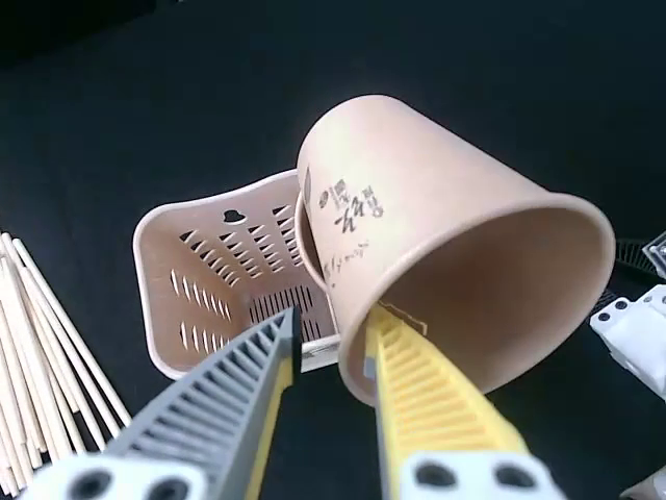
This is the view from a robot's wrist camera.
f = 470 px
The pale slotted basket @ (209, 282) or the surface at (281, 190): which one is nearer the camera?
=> The surface at (281, 190)
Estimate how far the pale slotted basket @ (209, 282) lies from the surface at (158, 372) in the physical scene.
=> 11.6 cm
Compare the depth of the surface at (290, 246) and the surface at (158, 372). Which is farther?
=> The surface at (158, 372)
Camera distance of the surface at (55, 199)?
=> 39.8 cm
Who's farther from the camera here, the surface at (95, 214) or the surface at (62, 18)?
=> The surface at (62, 18)
